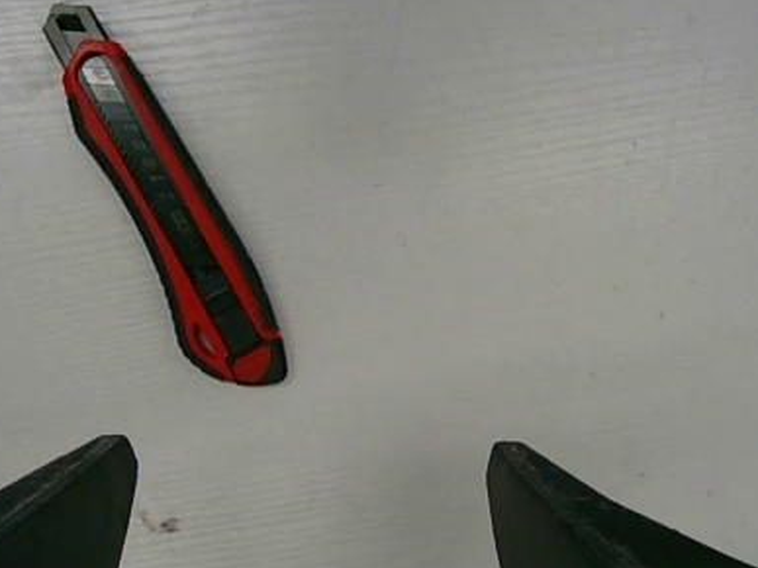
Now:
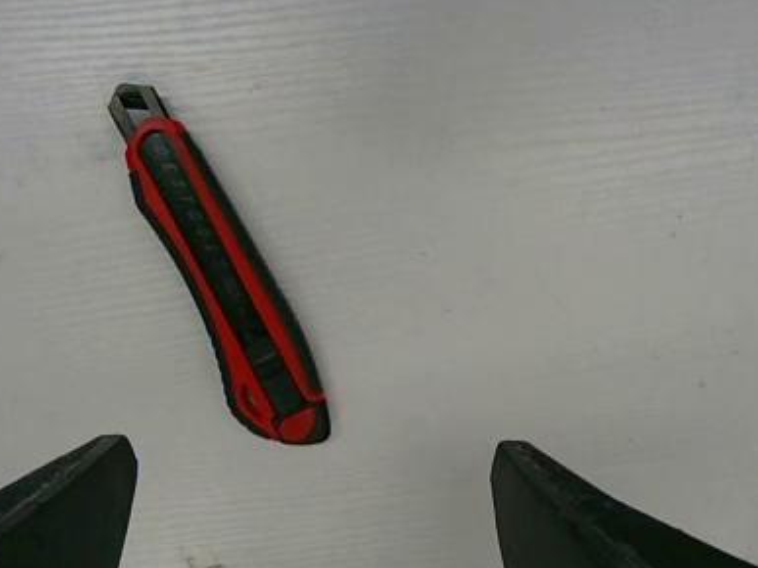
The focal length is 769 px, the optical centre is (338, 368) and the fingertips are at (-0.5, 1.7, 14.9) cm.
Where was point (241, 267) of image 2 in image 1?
[190, 199]
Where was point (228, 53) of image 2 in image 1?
out of view
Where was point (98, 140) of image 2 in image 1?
[34, 67]
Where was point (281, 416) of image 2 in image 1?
[235, 354]
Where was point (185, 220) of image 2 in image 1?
[128, 149]
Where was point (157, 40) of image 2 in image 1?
out of view
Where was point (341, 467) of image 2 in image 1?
[299, 409]
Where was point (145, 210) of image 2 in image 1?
[86, 139]
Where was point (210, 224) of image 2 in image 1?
[155, 154]
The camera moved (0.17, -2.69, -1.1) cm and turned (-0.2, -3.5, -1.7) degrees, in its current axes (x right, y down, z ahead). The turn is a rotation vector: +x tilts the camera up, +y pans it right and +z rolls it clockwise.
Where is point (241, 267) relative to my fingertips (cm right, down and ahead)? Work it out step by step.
Match in image 1: (190, 199)
Lens distortion: small
Corrected for the turn = (190, 199) rotated by (0.2, 3.5, 1.7) degrees = (243, 194)
Disparity in y = 194 − 267 = -73 px
Pixels from centre = 194 − 368 = -174 px
Depth = (focal length × move down − pixels from centre × move ahead) / disparity = (769 × (-2.69) − (-174) × (-1.1)) / (-73) = (-2068.61 − 191.4) / (-73) = -2260.01 / (-73) = 31.0 cm
Right of the camera = (x − centre x) × depth / focal length = (241 − 338) × 31.0 / 769 = -3.9 cm
Down from the camera = (y − centre y) × depth / focal length = (267 − 368) × 31.0 / 769 = -4.1 cm
Offset = (right, down, depth) − fingertips = (-3.9, -4.1, 31.0) − (-0.5, 1.7, 14.9) = (-3.4, -5.8, 16.1) cm
Between the fingers? no
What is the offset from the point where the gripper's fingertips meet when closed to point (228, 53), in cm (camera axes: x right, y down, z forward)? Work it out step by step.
Match in image 1: out of view, so can't triangulate
Depth ≈ 30.1 cm
Right of the camera = (x − centre x) × depth / focal length = (228 − 338) × 30.1 / 769 = -4.3 cm
Down from the camera = (y − centre y) × depth / focal length = (53 − 368) × 30.1 / 769 = -12.3 cm
Offset = (right, down, depth) − fingertips = (-4.3, -12.3, 30.1) − (-0.5, 1.7, 14.9) = (-3.8, -14.0, 15.2) cm
Between the fingers? no
